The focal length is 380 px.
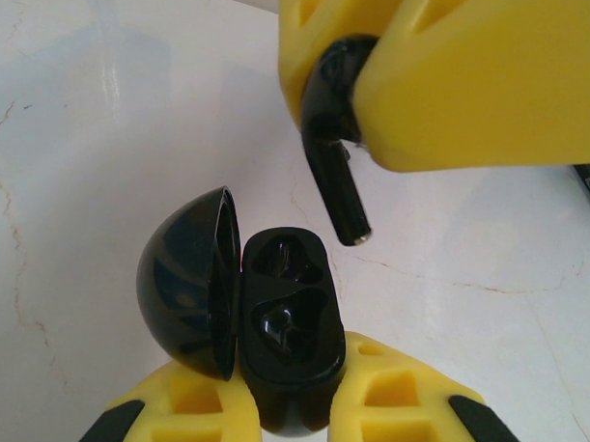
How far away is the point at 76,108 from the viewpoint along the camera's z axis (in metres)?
0.292

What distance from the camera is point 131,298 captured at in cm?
19.0

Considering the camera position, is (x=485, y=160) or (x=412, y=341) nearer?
(x=485, y=160)

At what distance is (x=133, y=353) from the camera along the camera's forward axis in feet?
0.561

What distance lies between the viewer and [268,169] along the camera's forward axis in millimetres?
291

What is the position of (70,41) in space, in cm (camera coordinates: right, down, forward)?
(-22.2, -17.7, 36.7)

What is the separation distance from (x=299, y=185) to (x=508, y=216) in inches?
7.10

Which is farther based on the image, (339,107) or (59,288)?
(59,288)

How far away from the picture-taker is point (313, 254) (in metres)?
0.096

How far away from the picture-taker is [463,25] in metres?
0.040

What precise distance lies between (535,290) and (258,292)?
0.816ft

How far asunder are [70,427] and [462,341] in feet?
0.645

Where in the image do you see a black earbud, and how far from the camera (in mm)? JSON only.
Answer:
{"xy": [334, 145], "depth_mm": 59}

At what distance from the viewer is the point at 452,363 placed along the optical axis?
20.6 centimetres

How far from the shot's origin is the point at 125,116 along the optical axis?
0.298 meters

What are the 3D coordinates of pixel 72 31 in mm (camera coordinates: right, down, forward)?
(-231, -197, 385)

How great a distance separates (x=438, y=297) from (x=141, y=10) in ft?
1.580

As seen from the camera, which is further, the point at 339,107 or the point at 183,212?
the point at 183,212

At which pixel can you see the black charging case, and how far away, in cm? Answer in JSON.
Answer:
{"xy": [290, 317], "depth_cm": 8.5}
